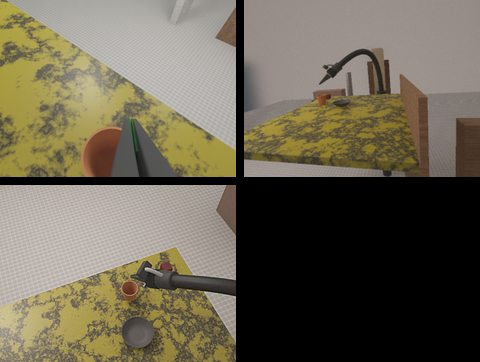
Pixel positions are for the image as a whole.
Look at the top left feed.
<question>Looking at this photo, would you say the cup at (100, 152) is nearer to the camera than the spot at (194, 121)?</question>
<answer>yes</answer>
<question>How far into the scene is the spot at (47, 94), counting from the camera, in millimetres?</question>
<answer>approx. 317 millimetres</answer>
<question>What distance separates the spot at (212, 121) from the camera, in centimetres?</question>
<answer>approx. 131 centimetres</answer>
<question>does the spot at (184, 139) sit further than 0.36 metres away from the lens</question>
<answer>no</answer>
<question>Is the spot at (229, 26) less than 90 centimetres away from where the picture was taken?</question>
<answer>no</answer>
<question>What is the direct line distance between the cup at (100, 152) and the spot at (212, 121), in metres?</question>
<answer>approx. 1.35 metres</answer>
